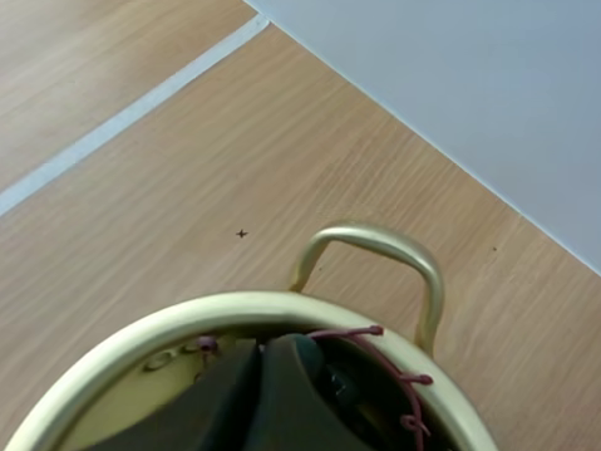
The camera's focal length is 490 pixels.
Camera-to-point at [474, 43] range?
215 millimetres
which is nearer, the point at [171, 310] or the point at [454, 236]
the point at [171, 310]
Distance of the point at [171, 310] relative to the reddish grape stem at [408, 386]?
84 millimetres
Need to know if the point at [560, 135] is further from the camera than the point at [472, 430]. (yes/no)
yes
